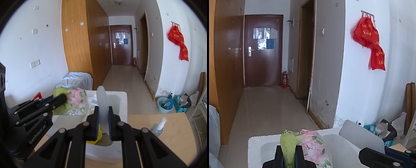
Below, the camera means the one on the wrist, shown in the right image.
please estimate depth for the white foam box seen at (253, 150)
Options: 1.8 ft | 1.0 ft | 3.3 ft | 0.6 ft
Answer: 0.6 ft
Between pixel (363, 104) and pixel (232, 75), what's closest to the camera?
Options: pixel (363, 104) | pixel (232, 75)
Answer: pixel (363, 104)
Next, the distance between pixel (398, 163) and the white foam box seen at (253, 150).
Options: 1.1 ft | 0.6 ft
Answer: 0.6 ft
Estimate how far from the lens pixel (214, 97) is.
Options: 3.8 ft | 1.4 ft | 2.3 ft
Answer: 3.8 ft
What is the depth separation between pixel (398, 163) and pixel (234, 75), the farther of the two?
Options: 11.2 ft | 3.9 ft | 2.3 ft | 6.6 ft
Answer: 6.6 ft
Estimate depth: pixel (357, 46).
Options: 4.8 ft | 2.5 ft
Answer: 4.8 ft
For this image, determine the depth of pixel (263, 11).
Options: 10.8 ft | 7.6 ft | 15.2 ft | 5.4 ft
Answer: 10.8 ft
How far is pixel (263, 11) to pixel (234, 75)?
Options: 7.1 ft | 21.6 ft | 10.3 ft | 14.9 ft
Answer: 7.1 ft
